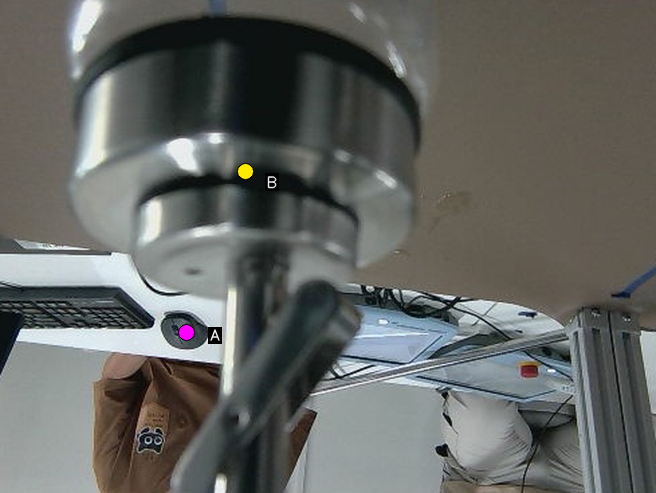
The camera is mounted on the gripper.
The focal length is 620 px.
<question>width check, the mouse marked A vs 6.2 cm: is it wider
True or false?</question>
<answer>True.</answer>
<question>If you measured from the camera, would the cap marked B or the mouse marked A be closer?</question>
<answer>The cap.</answer>
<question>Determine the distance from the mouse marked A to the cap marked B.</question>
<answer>89.8 cm.</answer>
